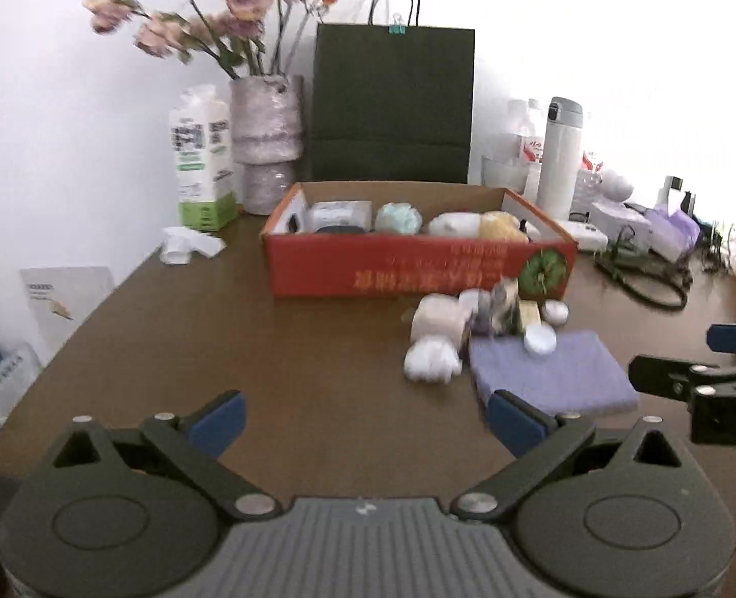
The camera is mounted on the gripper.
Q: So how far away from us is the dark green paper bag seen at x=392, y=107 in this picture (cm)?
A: 53.4 cm
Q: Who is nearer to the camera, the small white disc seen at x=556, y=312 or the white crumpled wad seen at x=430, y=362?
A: The white crumpled wad
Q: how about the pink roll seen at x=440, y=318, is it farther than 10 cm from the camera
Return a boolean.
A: True
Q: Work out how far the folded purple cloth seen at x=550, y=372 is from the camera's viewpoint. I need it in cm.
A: 28.7 cm
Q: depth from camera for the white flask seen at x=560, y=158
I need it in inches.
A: 20.8 in
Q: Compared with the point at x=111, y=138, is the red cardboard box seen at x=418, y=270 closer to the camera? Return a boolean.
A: True
